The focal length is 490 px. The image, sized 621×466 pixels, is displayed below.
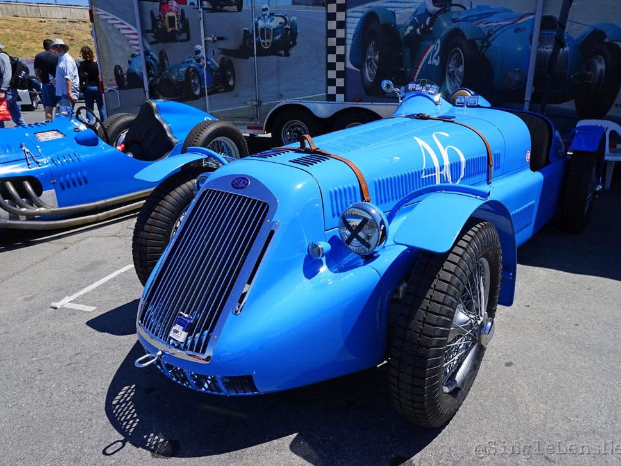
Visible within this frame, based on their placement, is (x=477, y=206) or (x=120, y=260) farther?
(x=120, y=260)

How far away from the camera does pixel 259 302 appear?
81.2 inches

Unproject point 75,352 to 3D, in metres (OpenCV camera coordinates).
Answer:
(-1.44, 0.73, 2.99)

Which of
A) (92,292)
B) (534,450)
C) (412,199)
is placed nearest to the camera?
(534,450)

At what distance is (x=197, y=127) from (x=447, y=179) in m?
3.56

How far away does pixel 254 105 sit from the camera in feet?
25.8

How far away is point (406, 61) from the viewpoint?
21.9ft

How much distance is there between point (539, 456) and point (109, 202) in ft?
15.4

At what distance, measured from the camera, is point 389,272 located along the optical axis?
7.43 ft

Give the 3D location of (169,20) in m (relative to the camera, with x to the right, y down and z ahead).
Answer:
(-2.39, -3.59, 8.26)

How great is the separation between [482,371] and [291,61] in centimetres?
587

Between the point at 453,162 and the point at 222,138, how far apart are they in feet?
11.9

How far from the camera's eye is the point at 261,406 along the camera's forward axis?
2.46 meters

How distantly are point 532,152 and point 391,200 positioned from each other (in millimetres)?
2391

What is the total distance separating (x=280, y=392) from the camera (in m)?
2.55

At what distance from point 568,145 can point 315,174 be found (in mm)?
3382

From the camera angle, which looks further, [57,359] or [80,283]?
[80,283]

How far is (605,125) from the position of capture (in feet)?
18.6

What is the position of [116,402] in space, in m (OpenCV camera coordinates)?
(-1.00, 0.88, 2.53)

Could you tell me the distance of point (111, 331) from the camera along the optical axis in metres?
3.21

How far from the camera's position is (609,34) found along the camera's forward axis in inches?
228

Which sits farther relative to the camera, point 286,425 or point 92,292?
point 92,292

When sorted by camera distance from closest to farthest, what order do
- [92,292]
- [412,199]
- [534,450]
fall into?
[534,450] < [412,199] < [92,292]
